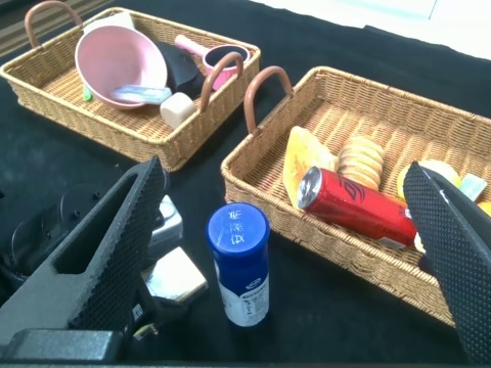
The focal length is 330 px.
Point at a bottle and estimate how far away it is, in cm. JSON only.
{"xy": [239, 263], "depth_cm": 25.5}
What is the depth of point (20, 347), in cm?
6.3
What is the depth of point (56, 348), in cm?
6.3
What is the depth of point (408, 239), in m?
0.40
